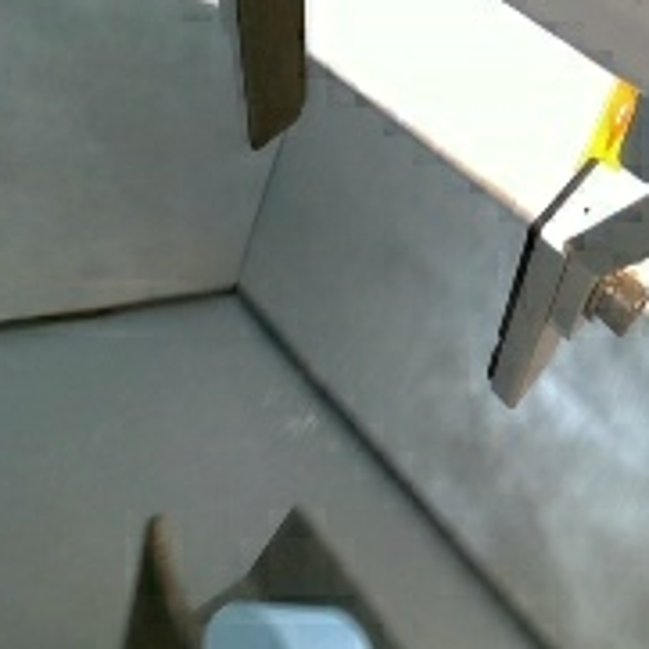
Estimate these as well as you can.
depth at the surface at (x=80, y=363)	0.388 m
the fixture near (x=166, y=614) range from camera	0.221 m
point-to-point distance the fixture near (x=166, y=614)–the surface at (x=553, y=643)	0.258 m
est. distance the surface at (x=177, y=123) to the surface at (x=597, y=267)	0.442 m
camera-to-surface at (x=457, y=245) distance	0.481 m
far object the surface at (x=597, y=267) vs the surface at (x=195, y=202)	The surface at (x=195, y=202)
lens-to-surface at (x=396, y=467) distance	0.420 m
